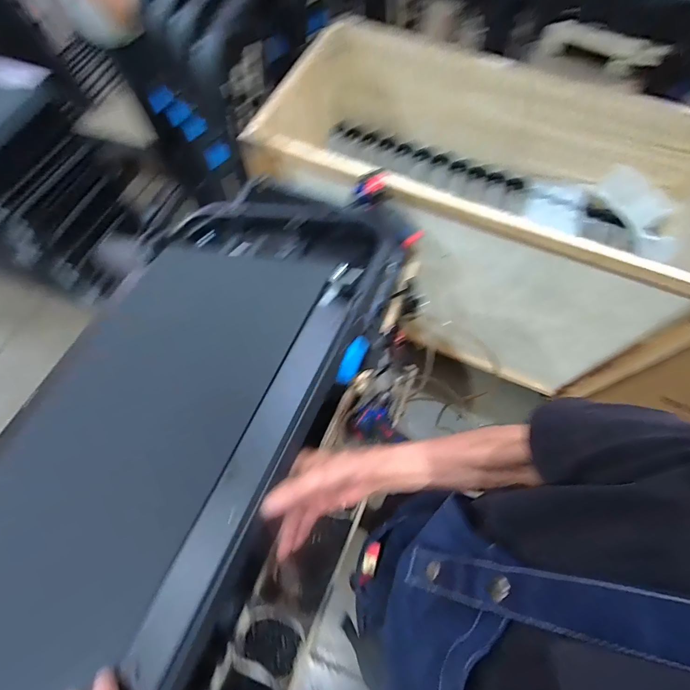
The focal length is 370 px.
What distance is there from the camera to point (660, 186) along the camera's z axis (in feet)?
4.06

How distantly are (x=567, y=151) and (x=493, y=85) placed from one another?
35.6 centimetres

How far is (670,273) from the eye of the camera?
817 mm

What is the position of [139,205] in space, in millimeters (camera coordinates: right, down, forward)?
(-975, -656, 1795)

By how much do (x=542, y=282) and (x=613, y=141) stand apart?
558 millimetres

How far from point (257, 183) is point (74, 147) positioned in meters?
0.80

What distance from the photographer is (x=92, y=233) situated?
4.755 ft

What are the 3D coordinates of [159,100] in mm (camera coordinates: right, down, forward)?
(-523, -689, 1082)

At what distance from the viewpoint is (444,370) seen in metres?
1.60

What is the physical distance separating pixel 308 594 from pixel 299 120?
4.566 feet

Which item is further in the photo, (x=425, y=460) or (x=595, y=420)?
(x=425, y=460)

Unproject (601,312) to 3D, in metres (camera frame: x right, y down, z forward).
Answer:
(0.731, -0.091, 1.034)

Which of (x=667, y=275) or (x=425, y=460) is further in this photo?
(x=667, y=275)

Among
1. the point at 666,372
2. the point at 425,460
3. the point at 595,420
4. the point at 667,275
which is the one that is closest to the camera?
the point at 595,420

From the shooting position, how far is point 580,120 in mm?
1168

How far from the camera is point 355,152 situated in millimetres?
1490

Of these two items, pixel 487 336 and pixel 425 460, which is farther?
pixel 487 336

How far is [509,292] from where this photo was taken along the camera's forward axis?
118.4cm

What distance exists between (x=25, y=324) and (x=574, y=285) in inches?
91.93

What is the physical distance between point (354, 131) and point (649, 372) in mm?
1319

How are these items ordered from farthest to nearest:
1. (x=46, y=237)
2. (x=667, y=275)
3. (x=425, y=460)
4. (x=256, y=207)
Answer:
(x=46, y=237), (x=667, y=275), (x=256, y=207), (x=425, y=460)

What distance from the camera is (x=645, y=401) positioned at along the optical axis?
3.989ft

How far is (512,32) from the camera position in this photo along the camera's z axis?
1154 millimetres
